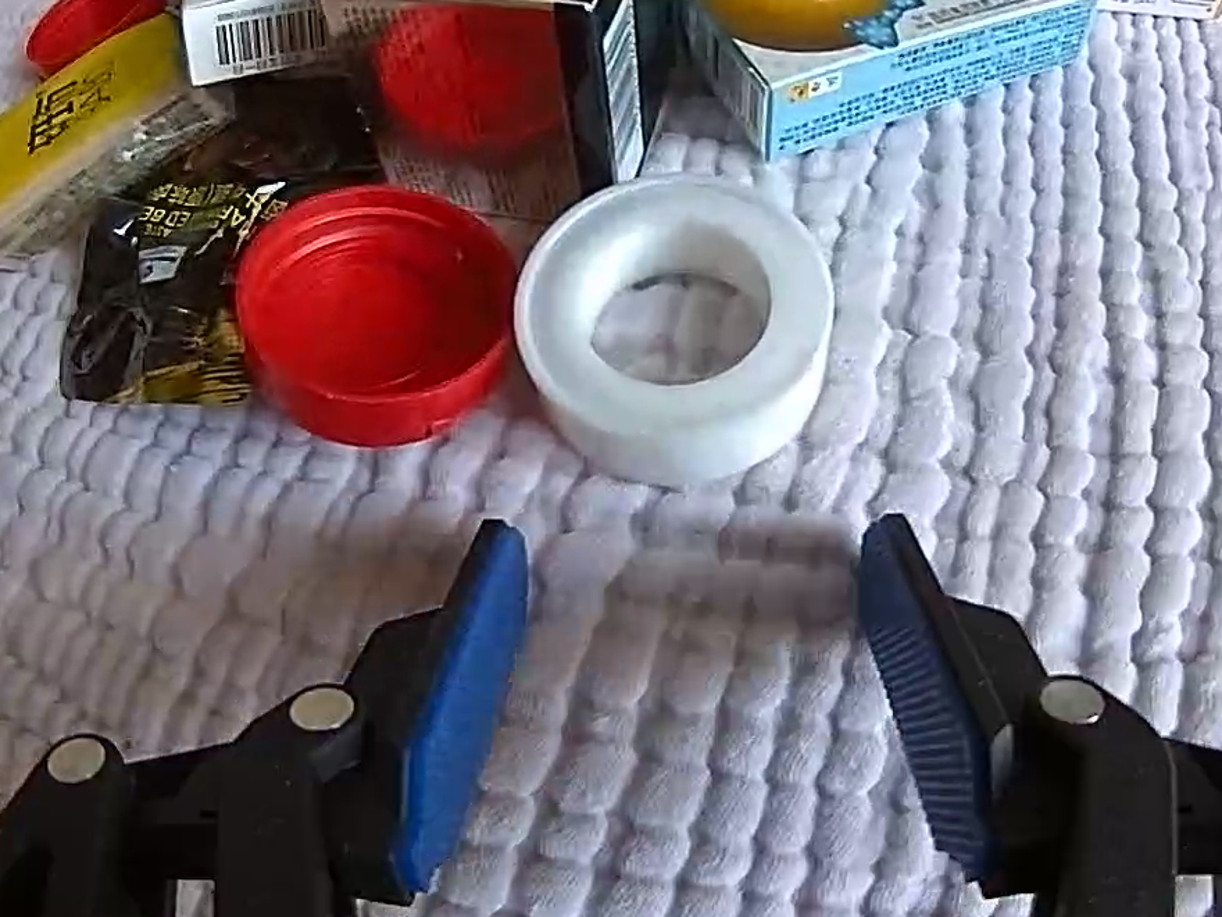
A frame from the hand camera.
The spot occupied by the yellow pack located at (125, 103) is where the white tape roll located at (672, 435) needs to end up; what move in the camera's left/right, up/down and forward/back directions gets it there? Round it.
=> Left by 0.12 meters, up by 0.07 meters, forward by 0.03 meters.
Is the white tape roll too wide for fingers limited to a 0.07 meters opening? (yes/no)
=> No.
